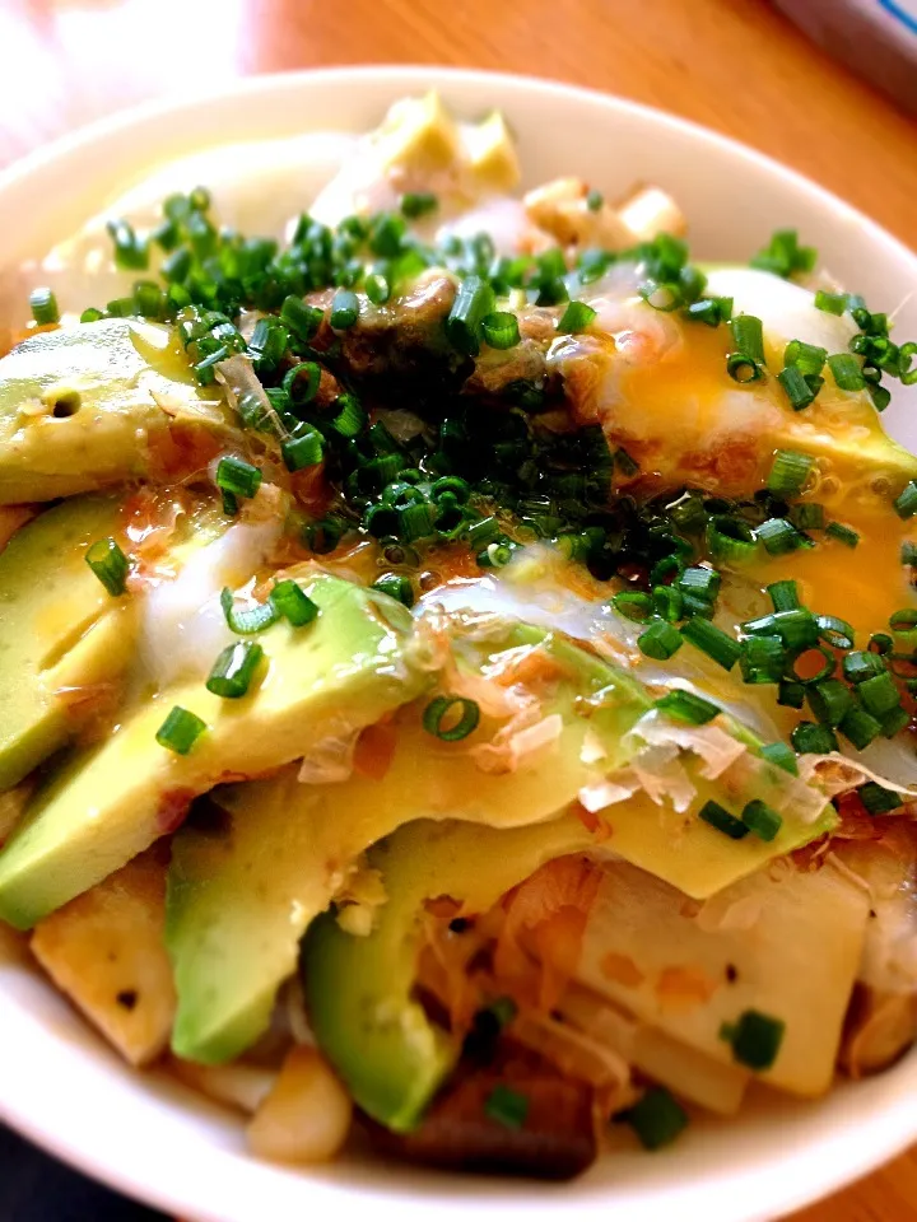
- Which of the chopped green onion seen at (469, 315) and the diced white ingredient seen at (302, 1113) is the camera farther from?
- The farther one is the chopped green onion.
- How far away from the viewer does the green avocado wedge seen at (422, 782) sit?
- Its depth is about 18.3 cm.
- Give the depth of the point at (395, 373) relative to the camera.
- Estimated at 22.1 cm.
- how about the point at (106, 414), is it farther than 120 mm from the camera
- Yes.
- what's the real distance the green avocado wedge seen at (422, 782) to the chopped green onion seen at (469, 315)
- That's roughly 7.0 cm.
